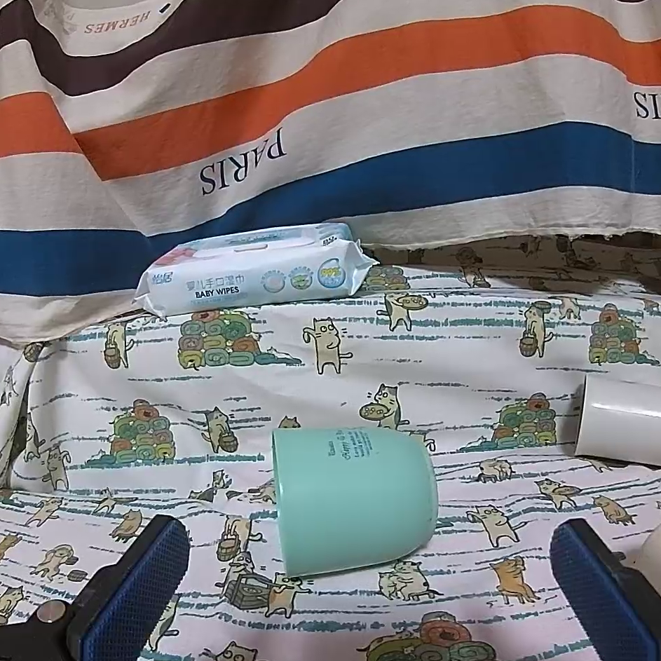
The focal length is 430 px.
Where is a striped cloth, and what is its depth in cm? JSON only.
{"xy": [129, 92], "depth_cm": 30.4}
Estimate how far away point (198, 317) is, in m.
0.36
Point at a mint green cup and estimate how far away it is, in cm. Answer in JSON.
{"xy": [355, 494], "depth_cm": 22.4}
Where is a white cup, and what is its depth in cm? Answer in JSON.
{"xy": [631, 421], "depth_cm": 33.9}
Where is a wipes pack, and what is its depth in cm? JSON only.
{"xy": [312, 260], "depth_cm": 35.5}
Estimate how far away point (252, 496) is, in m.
0.34
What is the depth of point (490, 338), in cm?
38.9
